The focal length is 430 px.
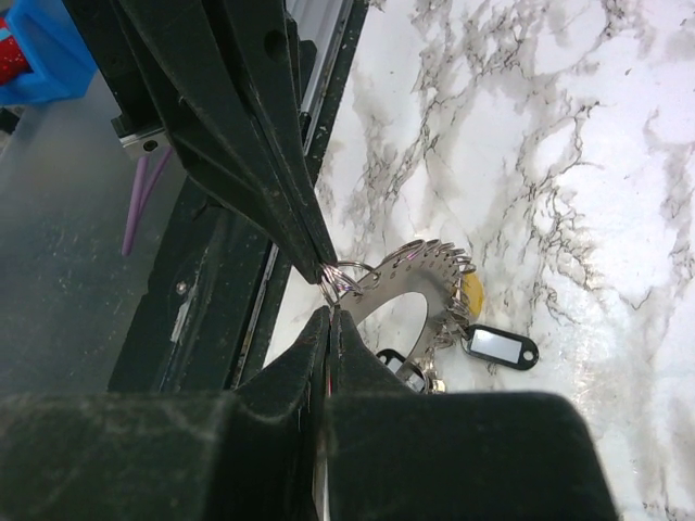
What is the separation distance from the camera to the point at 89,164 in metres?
0.528

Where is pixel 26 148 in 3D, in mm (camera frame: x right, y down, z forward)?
(-460, -163, 598)

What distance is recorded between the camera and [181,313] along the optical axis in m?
0.386

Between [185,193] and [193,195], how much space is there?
0.012m

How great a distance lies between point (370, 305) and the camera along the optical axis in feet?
0.599

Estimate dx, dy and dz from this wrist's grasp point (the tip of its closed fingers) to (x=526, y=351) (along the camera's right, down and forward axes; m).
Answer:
(0.119, 0.037, 0.123)

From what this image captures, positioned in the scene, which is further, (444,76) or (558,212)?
(444,76)

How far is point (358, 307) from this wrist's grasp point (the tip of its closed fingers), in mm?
29

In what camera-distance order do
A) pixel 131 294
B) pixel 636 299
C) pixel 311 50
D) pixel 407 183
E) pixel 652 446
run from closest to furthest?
pixel 652 446 < pixel 636 299 < pixel 407 183 < pixel 131 294 < pixel 311 50

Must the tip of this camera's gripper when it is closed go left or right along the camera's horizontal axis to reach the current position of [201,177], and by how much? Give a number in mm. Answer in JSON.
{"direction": "left", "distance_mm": 57}

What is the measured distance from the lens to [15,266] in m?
0.507

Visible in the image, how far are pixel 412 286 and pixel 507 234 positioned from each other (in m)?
0.137

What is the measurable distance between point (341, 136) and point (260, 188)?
10.64 inches

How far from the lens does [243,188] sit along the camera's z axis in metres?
0.179

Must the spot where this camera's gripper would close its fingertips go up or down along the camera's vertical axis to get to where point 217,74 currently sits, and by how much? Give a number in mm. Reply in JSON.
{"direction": "up", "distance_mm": 77}

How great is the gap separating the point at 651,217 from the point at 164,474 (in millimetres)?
325

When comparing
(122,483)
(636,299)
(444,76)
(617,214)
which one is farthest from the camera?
(444,76)

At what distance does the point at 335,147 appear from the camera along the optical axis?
0.395 meters

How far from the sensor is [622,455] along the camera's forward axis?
0.236m

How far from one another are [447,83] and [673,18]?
16.9cm

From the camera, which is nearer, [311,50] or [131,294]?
[131,294]

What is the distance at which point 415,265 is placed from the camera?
0.194 metres

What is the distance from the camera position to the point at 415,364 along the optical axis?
0.872 feet

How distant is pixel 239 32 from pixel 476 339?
9.05 inches

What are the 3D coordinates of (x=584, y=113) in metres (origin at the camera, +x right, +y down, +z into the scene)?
(0.176, -0.112, 0.317)

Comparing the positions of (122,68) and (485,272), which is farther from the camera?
(485,272)

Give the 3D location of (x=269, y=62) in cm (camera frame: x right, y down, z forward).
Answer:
(-2.5, -6.3, 13.4)
